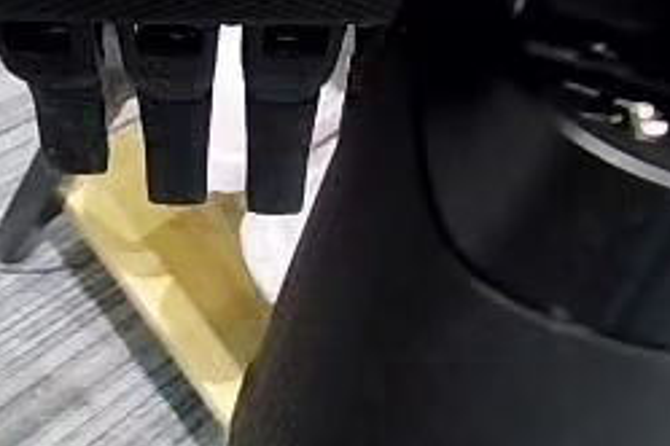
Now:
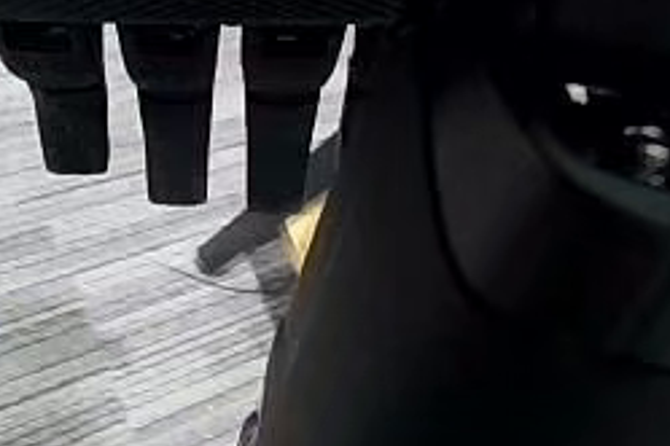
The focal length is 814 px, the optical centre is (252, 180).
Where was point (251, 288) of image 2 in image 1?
[56, 271]
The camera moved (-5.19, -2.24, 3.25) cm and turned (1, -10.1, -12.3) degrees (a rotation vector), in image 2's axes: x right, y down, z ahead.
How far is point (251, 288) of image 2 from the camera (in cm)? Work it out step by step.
Match in image 1: (56, 271)
Lens distortion: small
Without the rotation = (56, 271) rotated by (-1, 10.1, 12.3) degrees = (186, 255)
Shift in x = 186 - 251 = -65 px
Pixels from centre = 186 - 252 = -66 px
Depth = (focal length * move right - pixels from centre * move ahead) / shift = (814 * (-5.19) - (-66) * 3.25) / (-65) = (-4224.66 - (-214.5)) / (-65) = -4010.16 / (-65) = 61.7 cm
